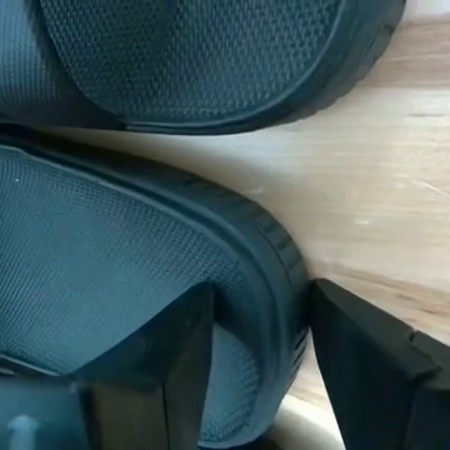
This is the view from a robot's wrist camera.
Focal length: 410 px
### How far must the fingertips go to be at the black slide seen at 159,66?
Approx. 2.5 inches.

